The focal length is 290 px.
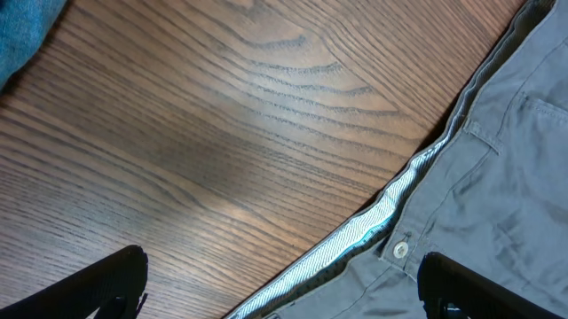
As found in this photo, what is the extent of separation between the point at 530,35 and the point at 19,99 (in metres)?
0.362

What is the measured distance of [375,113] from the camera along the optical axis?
0.218 m

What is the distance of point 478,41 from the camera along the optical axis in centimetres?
22.6

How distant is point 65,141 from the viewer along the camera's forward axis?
167 mm

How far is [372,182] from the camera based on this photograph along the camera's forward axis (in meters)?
0.234

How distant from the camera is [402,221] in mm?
245

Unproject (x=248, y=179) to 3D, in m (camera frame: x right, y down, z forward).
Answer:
(-0.025, 0.013, 0.205)

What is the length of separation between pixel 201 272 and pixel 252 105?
0.129 meters

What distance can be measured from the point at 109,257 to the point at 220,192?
122 mm

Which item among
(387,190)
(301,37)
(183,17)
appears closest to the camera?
(183,17)

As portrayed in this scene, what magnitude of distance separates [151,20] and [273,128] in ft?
0.317

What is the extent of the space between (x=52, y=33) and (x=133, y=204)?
0.106 meters

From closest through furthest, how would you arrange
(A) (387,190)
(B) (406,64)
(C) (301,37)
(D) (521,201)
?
(C) (301,37), (B) (406,64), (A) (387,190), (D) (521,201)

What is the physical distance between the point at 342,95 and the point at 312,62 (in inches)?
1.25

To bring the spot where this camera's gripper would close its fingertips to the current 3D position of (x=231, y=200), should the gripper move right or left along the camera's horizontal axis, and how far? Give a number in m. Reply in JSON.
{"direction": "left", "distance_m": 0.037}

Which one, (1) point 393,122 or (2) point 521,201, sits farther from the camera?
(2) point 521,201

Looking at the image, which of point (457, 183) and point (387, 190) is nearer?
point (387, 190)

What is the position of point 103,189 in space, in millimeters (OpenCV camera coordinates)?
(-114, 18, 180)

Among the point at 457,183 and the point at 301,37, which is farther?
the point at 457,183

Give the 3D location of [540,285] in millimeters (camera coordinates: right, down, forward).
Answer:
(299, 147, 335)

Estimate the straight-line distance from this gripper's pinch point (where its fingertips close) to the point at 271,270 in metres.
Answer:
0.146

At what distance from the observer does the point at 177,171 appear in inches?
7.46

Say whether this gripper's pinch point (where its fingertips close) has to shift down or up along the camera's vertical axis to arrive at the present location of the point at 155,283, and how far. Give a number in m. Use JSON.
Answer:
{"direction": "down", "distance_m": 0.055}

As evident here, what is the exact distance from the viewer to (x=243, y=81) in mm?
186

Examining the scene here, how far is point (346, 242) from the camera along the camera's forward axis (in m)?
0.241

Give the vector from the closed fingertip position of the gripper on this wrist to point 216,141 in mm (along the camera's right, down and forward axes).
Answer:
(-44, -46, 96)

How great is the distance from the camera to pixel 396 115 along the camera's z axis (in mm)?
224
